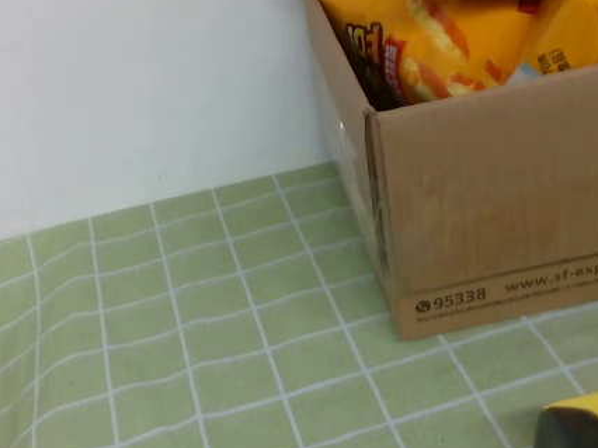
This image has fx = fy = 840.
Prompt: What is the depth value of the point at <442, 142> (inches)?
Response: Roughly 16.8 inches.

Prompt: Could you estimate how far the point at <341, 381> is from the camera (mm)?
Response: The point at <341, 381> sits about 502 millimeters away.

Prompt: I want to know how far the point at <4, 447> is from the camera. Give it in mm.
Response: Approximately 525 millimeters.

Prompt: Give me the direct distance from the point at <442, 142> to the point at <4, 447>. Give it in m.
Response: Approximately 0.329 meters.

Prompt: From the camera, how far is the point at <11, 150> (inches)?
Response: I'd say 25.8 inches.

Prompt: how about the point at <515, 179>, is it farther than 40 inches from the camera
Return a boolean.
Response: false

